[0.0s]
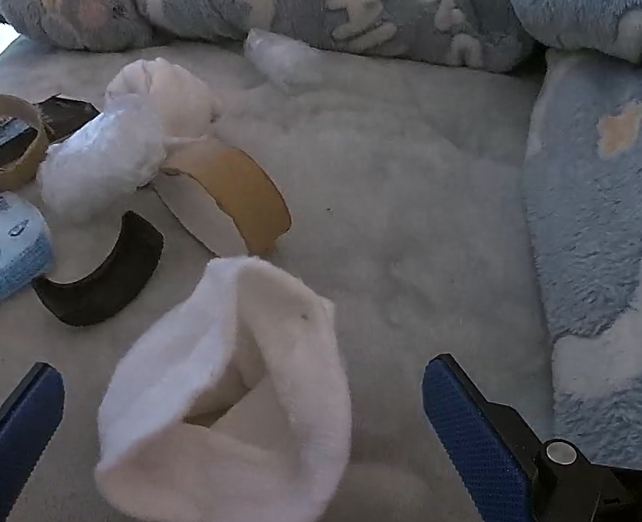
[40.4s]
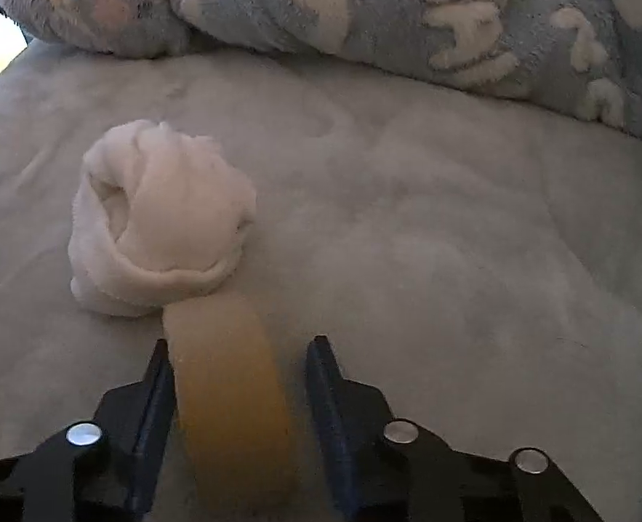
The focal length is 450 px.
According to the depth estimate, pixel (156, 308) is 13.4 centimeters from the camera.
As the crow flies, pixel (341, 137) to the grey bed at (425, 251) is 7.3 centimeters.
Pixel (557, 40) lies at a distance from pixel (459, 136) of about 8.2 centimeters.
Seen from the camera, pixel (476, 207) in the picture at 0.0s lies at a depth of 20.1 centimeters.
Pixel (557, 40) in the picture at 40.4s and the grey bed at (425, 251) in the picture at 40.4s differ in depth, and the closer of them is the grey bed at (425, 251) in the picture at 40.4s.
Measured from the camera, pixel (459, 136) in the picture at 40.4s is 19.9 centimeters away.
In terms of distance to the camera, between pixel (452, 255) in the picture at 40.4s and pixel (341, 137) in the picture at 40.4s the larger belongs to pixel (341, 137) in the picture at 40.4s.
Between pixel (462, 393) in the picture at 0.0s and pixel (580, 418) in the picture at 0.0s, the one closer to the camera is pixel (462, 393) in the picture at 0.0s.
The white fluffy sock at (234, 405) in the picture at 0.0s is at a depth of 9.9 centimeters.
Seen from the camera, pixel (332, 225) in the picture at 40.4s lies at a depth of 16.4 centimeters.
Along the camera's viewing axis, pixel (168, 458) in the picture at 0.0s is 9.3 centimeters out.
